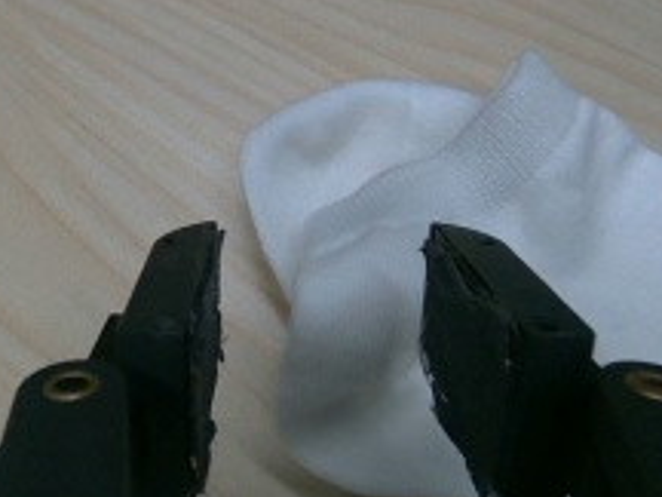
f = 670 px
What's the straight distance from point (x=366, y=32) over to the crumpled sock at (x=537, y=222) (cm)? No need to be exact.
A string stretched from point (x=366, y=32) to the crumpled sock at (x=537, y=222) would measure 7 centimeters.
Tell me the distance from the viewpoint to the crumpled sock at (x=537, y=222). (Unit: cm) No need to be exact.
In this image, the depth of the crumpled sock at (x=537, y=222) is roughly 13 centimeters.
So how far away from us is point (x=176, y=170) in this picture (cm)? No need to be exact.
From the lens, point (x=176, y=170) is about 16 centimeters away.
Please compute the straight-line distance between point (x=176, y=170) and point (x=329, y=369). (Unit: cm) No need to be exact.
The 3D distance between point (x=176, y=170) and point (x=329, y=369) comes to 7 centimeters.
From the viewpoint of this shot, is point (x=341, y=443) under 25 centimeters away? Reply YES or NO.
YES
